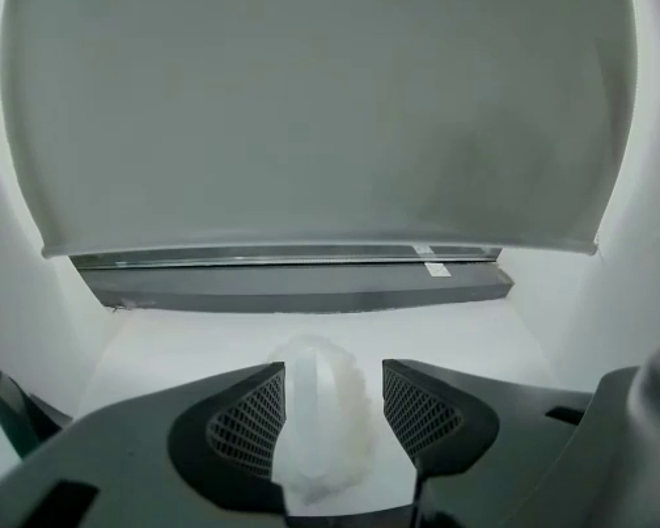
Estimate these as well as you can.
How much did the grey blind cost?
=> I can't tell its price from the photo.
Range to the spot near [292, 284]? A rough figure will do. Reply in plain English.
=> It's 313mm away.
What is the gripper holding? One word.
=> Nothing
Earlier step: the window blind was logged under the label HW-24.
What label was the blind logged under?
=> The blind was logged under the label HW-24.
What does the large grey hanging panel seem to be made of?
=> Smooth fabric or vinyl
